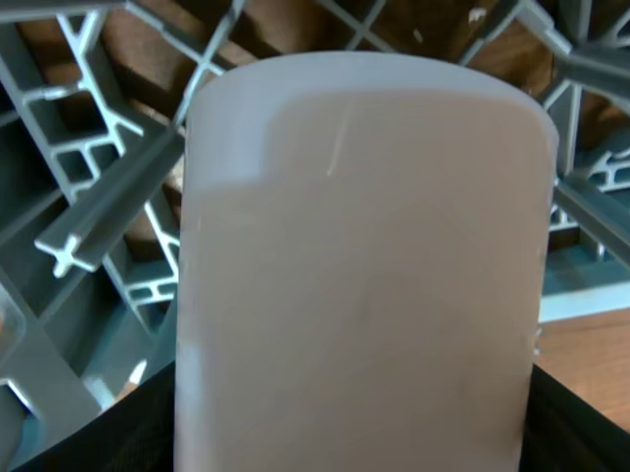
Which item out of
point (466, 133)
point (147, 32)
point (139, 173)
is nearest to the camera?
point (466, 133)

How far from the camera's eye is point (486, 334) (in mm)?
67

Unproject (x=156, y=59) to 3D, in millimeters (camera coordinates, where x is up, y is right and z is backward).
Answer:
(66, -59, -162)

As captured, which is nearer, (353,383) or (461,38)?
(353,383)

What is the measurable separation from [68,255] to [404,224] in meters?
0.076

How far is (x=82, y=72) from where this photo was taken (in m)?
0.164

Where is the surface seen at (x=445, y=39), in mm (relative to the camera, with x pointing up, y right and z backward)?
(75, 50, -158)

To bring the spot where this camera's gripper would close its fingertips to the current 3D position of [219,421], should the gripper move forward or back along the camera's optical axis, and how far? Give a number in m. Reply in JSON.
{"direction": "back", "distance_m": 0.028}

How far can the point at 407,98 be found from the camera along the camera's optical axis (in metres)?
0.061

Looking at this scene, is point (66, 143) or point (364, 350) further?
point (66, 143)

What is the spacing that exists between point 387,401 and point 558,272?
0.171 meters

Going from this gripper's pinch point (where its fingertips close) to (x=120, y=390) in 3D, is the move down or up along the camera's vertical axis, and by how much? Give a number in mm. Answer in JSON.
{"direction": "down", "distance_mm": 31}

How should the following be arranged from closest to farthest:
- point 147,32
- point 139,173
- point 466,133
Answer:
point 466,133
point 139,173
point 147,32

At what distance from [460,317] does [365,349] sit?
0.016m

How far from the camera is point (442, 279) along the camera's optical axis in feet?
0.209

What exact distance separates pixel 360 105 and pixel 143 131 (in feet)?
0.401

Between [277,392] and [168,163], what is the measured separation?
10.2 cm

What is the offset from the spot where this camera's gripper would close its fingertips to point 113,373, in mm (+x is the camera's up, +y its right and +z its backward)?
(-23, -89, -88)

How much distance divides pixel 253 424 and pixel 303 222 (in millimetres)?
31

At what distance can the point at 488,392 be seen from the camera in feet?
0.222

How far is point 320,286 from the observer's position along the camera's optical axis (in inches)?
2.48

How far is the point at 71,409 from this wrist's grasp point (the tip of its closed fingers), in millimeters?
119

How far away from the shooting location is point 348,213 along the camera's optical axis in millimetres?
62

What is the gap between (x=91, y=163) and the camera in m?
0.168

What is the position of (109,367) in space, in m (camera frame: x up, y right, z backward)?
(-0.055, -0.085, -0.181)

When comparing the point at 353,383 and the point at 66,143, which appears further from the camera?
the point at 66,143

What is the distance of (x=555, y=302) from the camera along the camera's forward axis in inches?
7.52
